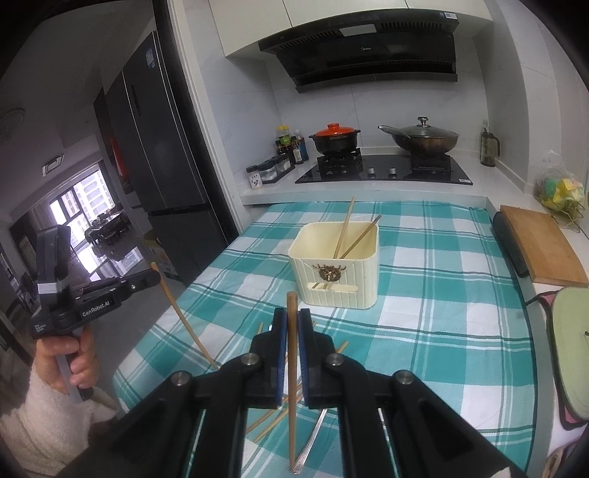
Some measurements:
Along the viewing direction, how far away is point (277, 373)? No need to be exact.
It's roughly 7 cm from the lens.
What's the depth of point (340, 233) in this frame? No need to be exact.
Point (340, 233) sits about 46 cm away.
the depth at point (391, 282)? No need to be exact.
The camera is 44 cm from point (391, 282).
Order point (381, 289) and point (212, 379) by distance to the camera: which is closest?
Point (212, 379) is in front.
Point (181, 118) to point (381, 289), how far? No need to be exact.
My estimate is 100 cm.
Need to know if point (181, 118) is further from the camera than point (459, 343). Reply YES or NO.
YES
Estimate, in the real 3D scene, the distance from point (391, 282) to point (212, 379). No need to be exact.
It comes to 45 cm.
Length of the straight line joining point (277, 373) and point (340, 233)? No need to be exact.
Approximately 41 cm.
